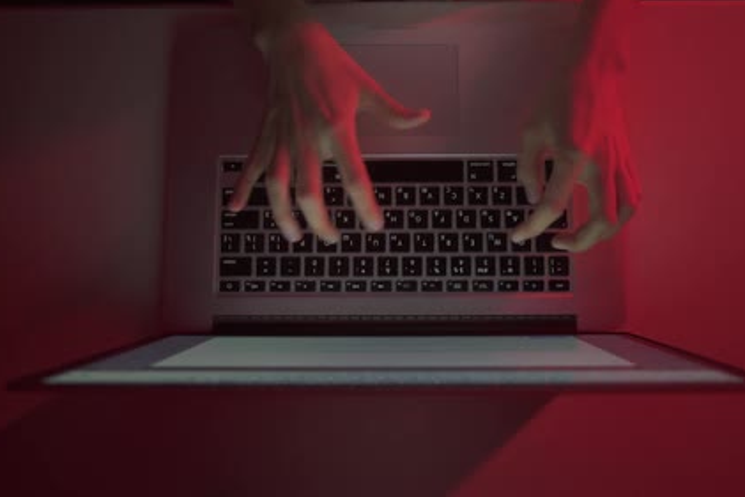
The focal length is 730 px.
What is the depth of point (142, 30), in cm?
62.5
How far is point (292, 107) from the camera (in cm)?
53.3
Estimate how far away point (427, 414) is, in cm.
57.6
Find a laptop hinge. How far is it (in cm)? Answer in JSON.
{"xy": [395, 326], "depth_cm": 56.4}
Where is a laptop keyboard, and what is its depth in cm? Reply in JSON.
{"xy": [411, 239], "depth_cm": 56.8}
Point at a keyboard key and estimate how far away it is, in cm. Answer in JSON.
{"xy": [416, 170], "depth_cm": 57.8}
